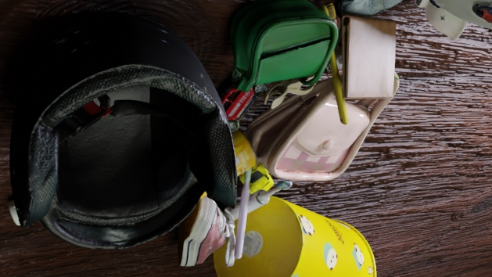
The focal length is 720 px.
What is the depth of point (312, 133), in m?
1.060
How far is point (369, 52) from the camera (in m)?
0.989
